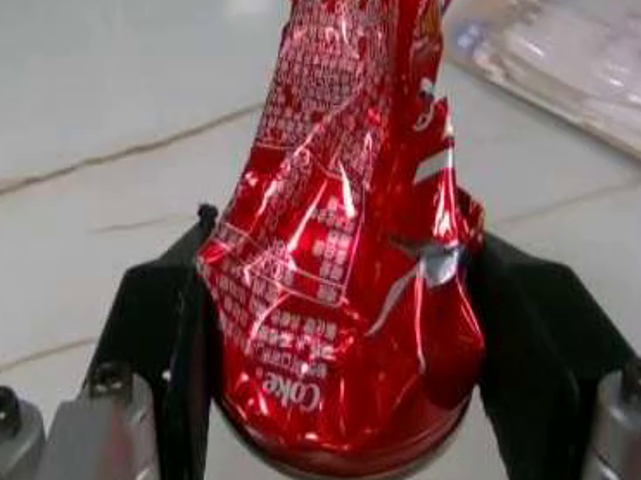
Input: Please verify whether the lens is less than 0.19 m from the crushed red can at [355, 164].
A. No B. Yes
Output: B
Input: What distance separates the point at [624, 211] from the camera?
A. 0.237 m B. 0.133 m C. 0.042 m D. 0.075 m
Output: A
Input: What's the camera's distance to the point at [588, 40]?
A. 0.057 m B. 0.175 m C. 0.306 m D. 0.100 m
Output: C
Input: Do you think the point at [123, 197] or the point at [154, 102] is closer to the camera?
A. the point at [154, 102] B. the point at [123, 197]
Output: B
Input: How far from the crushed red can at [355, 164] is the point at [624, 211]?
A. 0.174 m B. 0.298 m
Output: A
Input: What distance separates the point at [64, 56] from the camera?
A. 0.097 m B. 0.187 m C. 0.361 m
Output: C
